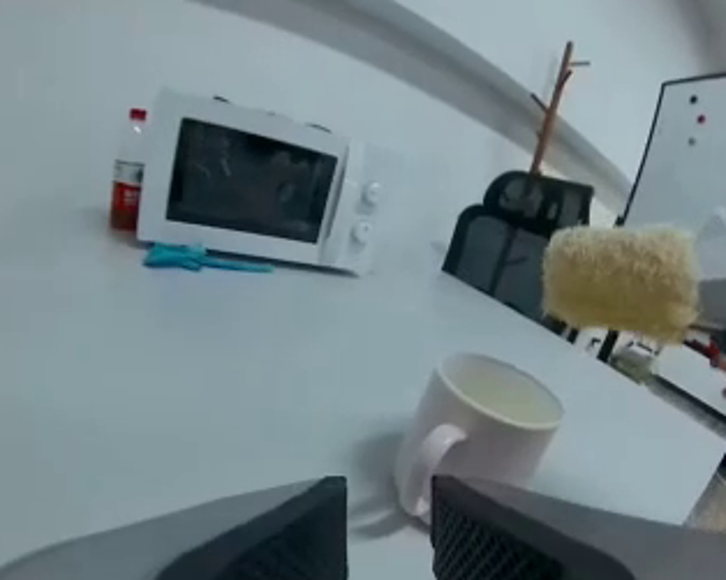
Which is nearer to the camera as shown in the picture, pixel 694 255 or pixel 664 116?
pixel 694 255

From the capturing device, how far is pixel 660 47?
1317 mm

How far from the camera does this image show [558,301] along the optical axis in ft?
0.654

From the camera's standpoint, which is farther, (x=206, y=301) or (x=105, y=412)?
(x=206, y=301)

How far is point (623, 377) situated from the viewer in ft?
1.751

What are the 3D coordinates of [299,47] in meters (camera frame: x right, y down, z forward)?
(-0.184, -0.686, 0.879)

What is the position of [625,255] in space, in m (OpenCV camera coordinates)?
(0.148, -0.021, 0.169)

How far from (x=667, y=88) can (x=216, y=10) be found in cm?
148.6

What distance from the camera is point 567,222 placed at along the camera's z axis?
0.831 m

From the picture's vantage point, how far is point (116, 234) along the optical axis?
565 millimetres

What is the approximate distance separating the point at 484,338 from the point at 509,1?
116.3 centimetres

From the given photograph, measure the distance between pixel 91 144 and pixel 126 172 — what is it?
1.172 feet

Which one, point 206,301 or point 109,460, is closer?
point 109,460

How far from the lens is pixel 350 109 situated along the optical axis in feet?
3.269

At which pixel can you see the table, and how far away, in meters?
[248,380], 0.290 meters

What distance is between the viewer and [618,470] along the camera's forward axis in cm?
27.2

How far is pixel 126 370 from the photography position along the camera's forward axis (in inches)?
9.80

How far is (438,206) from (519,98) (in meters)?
0.522
